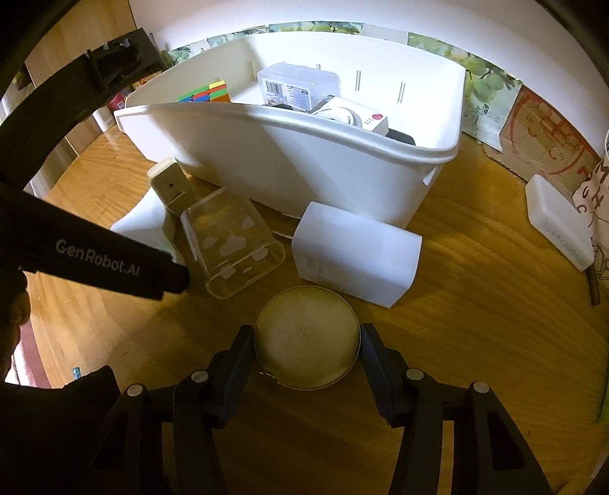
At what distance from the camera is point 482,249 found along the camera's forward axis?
5.52 inches

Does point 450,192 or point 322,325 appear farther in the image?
point 450,192

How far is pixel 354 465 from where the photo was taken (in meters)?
0.093

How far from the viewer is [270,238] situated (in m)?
0.149

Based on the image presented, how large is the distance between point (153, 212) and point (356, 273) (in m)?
0.145

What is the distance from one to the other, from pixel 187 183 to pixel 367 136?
12.8 centimetres

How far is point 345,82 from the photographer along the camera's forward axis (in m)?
0.234

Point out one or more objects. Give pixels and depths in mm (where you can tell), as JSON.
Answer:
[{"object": "round tin", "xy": [306, 336], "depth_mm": 106}, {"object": "plug", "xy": [357, 253], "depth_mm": 96}, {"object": "bin", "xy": [304, 160], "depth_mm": 93}, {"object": "table", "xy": [475, 324], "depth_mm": 119}, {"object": "clear box", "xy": [232, 248]}]

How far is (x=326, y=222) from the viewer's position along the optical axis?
0.101 meters

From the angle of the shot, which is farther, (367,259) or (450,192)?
(450,192)

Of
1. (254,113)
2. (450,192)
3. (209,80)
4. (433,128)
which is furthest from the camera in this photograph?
(209,80)

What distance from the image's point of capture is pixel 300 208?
135 millimetres

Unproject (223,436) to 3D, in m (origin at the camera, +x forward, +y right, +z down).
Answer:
(0.103, -0.049, 0.096)

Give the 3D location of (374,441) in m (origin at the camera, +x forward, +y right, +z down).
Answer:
(0.098, 0.036, 0.093)

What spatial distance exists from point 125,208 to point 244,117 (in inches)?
7.43

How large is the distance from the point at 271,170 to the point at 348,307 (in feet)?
0.260

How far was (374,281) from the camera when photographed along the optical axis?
0.099 meters

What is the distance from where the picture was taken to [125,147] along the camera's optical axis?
0.247 metres
